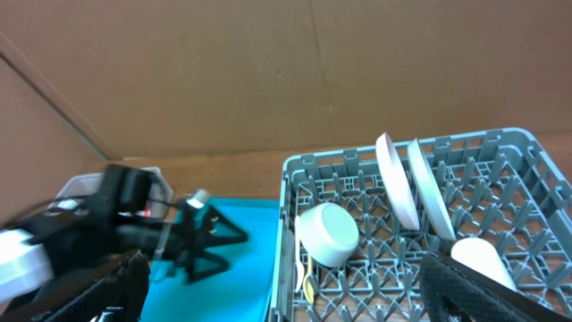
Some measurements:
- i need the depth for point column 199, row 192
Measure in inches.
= 20.3
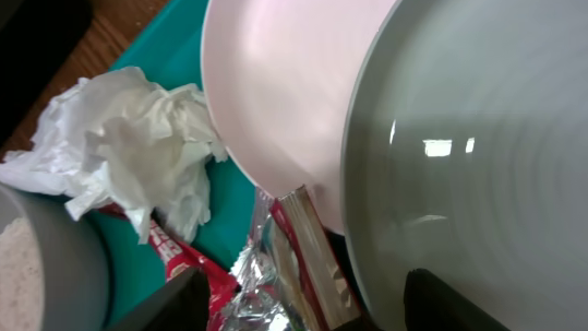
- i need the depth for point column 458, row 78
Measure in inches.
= 4.9
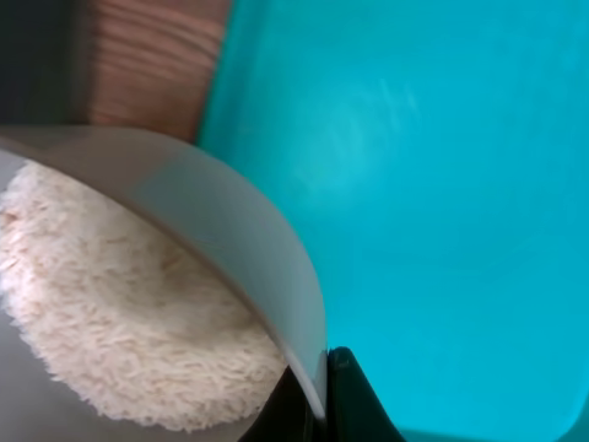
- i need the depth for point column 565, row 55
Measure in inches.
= 8.7
